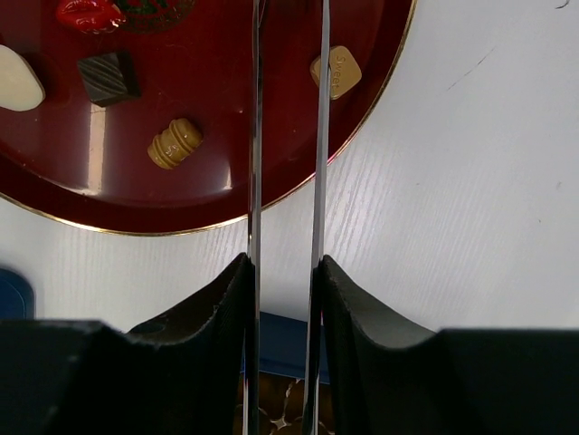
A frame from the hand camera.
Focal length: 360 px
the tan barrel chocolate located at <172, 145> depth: 207 mm
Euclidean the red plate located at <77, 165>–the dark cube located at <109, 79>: 63 mm
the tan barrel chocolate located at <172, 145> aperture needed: 19 mm
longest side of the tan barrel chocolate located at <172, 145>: 32 mm
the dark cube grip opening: 27 mm
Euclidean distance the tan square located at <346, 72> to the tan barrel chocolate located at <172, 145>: 111 mm
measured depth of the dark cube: 192 mm
